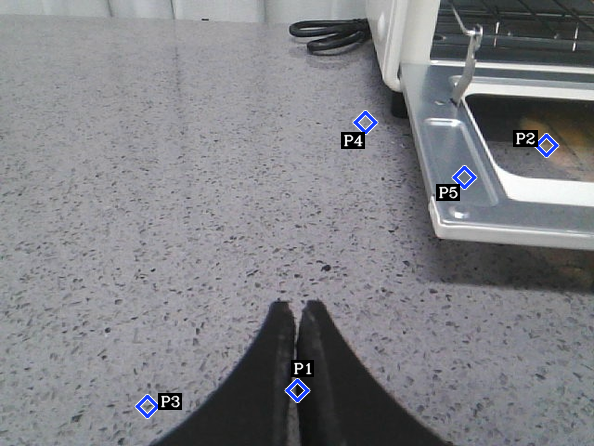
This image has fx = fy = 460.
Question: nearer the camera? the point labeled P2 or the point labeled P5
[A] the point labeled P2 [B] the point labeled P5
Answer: [B] the point labeled P5

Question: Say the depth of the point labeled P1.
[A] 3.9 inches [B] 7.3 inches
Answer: [A] 3.9 inches

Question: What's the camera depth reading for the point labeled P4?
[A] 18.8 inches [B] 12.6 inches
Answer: [B] 12.6 inches

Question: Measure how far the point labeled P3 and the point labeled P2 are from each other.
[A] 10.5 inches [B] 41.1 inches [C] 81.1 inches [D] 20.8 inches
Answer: [A] 10.5 inches

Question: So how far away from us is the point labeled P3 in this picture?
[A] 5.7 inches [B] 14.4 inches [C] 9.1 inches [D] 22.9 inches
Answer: [A] 5.7 inches

